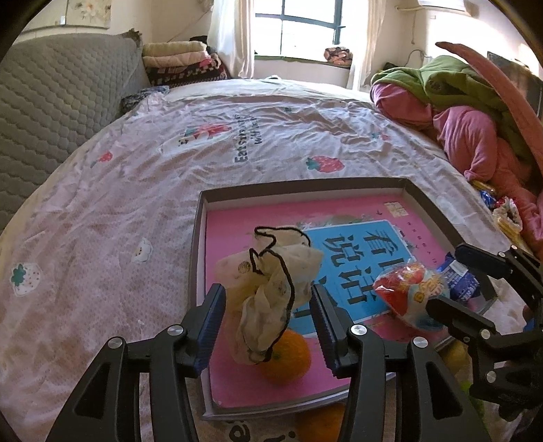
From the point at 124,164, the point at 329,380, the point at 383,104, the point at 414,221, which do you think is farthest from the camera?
the point at 383,104

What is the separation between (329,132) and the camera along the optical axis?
47.8 cm

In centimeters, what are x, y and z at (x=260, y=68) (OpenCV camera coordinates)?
(-12.6, -188.5, 215.5)

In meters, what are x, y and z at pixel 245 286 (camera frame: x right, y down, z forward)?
(-0.015, 0.038, 0.121)

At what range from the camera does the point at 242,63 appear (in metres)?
1.881

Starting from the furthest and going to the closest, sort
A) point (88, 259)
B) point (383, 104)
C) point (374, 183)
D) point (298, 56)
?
point (298, 56) → point (383, 104) → point (374, 183) → point (88, 259)

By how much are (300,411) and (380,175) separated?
38.2 centimetres

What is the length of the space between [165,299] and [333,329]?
153 millimetres

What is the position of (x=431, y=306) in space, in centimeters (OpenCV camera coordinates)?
(10.4, 5.3, 10.1)

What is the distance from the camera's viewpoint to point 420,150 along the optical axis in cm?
44.8

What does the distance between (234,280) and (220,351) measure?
6.5 cm

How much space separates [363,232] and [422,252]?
84mm

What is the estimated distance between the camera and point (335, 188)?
273 millimetres

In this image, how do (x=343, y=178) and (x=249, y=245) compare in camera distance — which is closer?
(x=249, y=245)

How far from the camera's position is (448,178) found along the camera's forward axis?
1.182 feet

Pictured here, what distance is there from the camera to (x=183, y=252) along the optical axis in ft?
0.680

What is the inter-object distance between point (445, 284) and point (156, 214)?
1.030 ft

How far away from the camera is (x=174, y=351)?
0.063 metres

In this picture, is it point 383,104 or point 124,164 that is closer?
point 124,164

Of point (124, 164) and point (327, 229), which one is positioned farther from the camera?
point (124, 164)

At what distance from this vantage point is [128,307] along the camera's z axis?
0.151 metres

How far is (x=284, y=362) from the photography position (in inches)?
4.30

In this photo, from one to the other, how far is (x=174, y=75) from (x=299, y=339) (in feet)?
5.990
